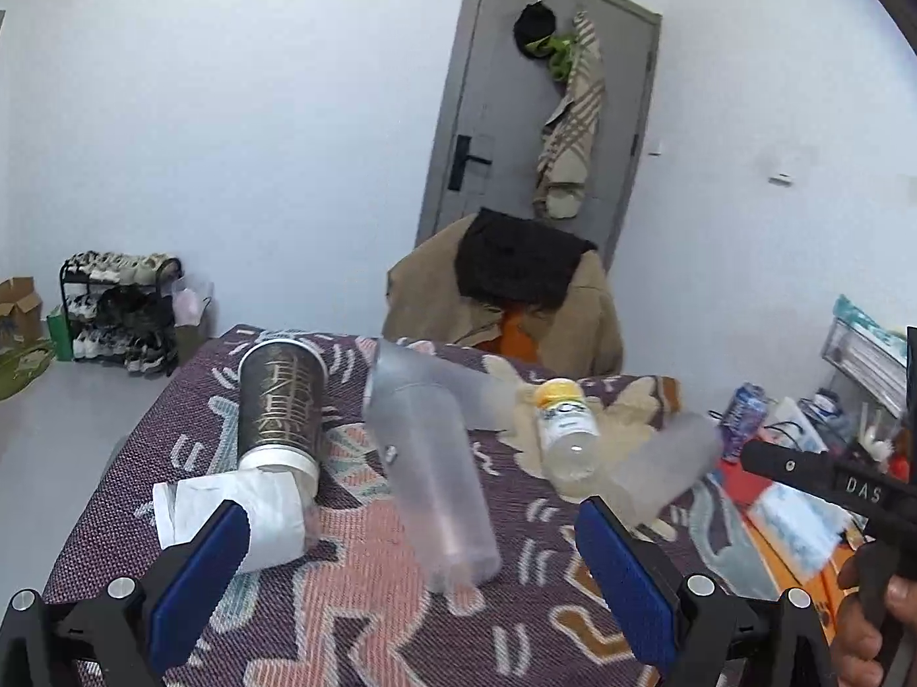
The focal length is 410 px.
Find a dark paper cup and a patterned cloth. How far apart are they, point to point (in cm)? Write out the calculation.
Dark paper cup: at (279, 408), depth ≈ 30.5 cm
Patterned cloth: at (384, 658), depth ≈ 21.6 cm
Gap across the image ≈ 17.9 cm
Depth gap = 30.5 − 21.6 = 8.9 cm
Distance = √(gap across the image² + depth gap²) = √(17.9² + 8.9²) = 20.0 cm
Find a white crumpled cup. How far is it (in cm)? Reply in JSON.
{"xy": [276, 517], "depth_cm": 23.2}
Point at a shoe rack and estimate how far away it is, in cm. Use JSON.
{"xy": [121, 316], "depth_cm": 146.1}
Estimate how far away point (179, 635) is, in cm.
6.5
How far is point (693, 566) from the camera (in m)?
0.302
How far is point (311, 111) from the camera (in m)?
1.303
